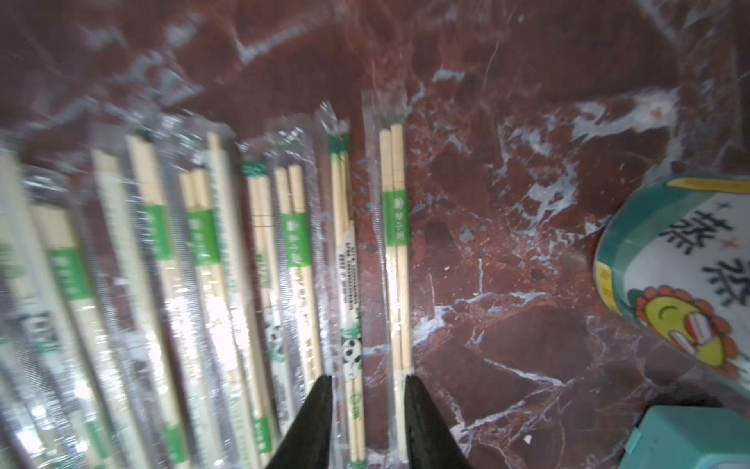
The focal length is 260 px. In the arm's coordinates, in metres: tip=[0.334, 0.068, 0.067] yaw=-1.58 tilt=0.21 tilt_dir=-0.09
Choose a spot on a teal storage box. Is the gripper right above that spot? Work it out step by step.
Teal storage box: at (668, 430)
Spot straight below the gripper: (367, 302)
Offset right in the image ≈ 0.184 m
Offset up in the image ≈ -0.074 m
Image right, in the arm's axes = (cos(yaw), sin(yaw)) = (cos(-1.58), sin(-1.58)) = (-0.009, -1.000)
Image up, in the arm's axes = (-sin(yaw), cos(yaw)) = (1.000, -0.009)
Move = offset right × image right + offset up × image up = 0.184 × (-0.009, -1.000) + (-0.074) × (1.000, -0.009) = (-0.076, -0.183) m
Goal = tip + move = (0.334, 0.068) + (-0.076, -0.183) = (0.258, -0.115) m
Length of the move = √((-0.076)² + (-0.183)²) = 0.198 m
Lined up (within 0.02 m)? 0.198 ≥ 0.02, so no
